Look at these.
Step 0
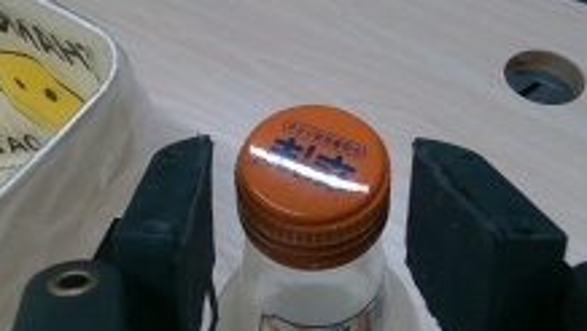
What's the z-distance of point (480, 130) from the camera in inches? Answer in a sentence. The z-distance from the camera to point (480, 130) is 14.4 inches.
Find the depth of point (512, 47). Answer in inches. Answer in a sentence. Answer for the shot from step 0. The z-distance from the camera to point (512, 47) is 16.0 inches.
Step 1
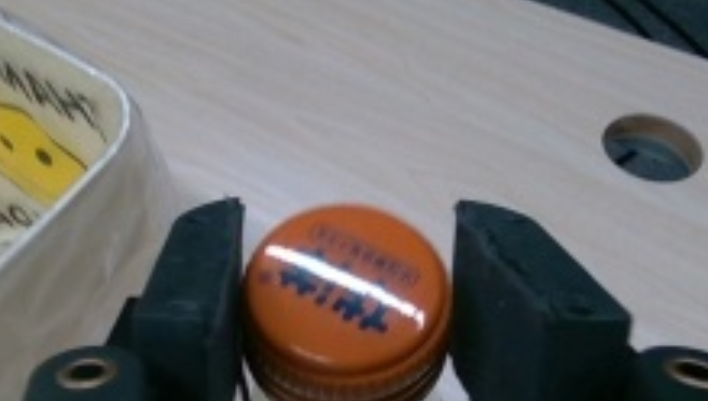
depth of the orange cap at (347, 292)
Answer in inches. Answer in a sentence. As far as I can tell, the orange cap at (347, 292) is 3.5 inches from the camera.
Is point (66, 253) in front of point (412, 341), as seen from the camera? No
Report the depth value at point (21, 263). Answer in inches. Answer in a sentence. Point (21, 263) has a depth from the camera of 6.8 inches.
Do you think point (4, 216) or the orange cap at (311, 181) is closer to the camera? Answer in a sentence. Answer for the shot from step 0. Looking at point (4, 216) and the orange cap at (311, 181), what sits nearer the lens is the orange cap at (311, 181).
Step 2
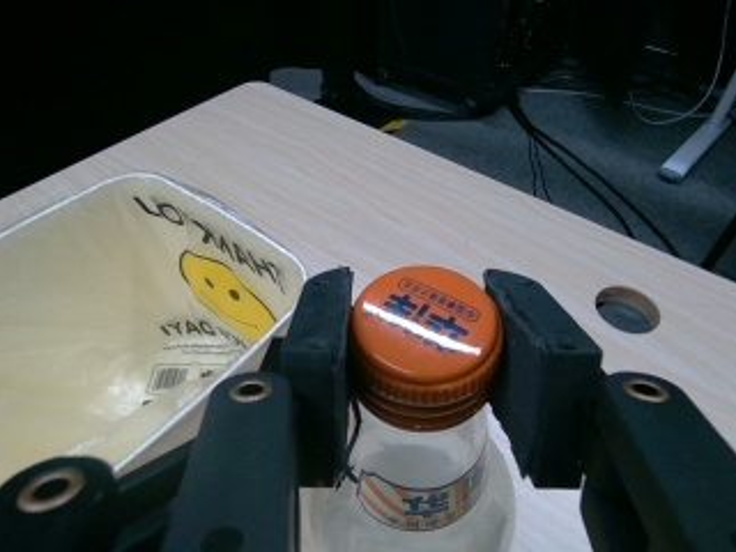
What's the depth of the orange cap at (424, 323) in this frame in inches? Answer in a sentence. From the lens, the orange cap at (424, 323) is about 3.4 inches away.
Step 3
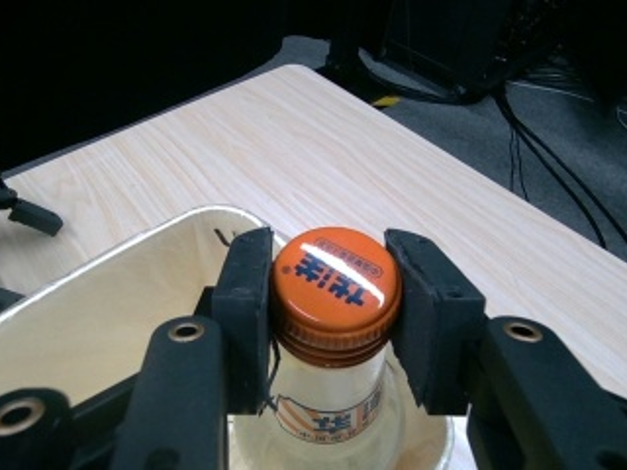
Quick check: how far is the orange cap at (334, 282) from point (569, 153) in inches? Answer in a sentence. Going straight from the orange cap at (334, 282) to point (569, 153) covers 67.2 inches.
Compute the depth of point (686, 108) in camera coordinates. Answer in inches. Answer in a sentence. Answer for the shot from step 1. Along the camera's viewing axis, point (686, 108) is 16.0 inches out.
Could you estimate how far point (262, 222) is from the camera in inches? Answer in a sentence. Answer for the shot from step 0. The scene depth at point (262, 222) is 3.4 inches.
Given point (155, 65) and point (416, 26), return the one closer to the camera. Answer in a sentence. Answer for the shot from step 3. Of point (155, 65) and point (416, 26), the lower depth value goes to point (155, 65).
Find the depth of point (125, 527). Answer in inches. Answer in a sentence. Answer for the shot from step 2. The distance from the camera to point (125, 527) is 2.4 inches.
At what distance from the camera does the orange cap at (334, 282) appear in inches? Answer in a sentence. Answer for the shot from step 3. The distance between the lens and the orange cap at (334, 282) is 3.4 inches.
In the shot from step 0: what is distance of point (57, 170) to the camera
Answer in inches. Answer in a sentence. The distance from the camera to point (57, 170) is 7.6 inches.
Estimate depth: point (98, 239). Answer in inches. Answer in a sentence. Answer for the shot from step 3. Point (98, 239) has a depth from the camera of 14.8 inches.
